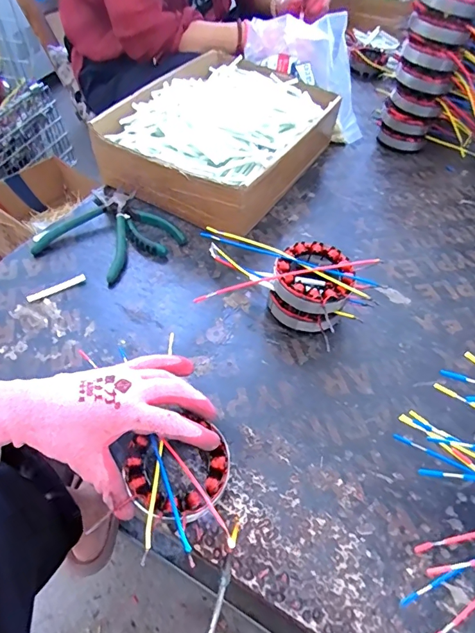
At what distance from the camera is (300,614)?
0.316 metres

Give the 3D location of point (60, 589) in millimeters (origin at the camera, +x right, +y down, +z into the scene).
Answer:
(-327, 503, 779)

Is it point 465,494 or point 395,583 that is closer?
point 395,583

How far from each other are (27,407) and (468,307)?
488 mm

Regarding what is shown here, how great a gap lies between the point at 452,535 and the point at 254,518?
6.62 inches

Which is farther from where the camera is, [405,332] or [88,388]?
[405,332]

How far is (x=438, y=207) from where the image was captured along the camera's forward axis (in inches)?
25.44

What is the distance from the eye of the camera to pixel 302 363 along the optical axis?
45.6cm

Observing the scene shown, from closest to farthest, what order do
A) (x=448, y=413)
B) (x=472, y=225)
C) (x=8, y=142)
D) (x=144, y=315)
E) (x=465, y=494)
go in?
(x=465, y=494) → (x=448, y=413) → (x=144, y=315) → (x=472, y=225) → (x=8, y=142)

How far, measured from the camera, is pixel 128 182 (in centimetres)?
58.2

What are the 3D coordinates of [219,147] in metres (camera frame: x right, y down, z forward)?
(-0.023, -0.215, 0.538)

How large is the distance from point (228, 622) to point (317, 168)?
80.4 cm

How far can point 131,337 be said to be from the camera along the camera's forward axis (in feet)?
1.512

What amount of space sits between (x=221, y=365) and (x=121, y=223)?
0.239 metres

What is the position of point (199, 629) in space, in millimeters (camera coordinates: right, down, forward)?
(-67, 559, 756)

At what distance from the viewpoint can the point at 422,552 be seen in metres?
0.348

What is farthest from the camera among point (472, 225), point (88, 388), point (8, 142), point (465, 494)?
point (8, 142)

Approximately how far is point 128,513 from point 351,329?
30.0 cm

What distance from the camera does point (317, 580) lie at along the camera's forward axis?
12.99 inches

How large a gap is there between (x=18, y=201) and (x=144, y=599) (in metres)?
0.981

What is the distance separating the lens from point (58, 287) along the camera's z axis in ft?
1.616

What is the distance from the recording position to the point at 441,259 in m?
0.573
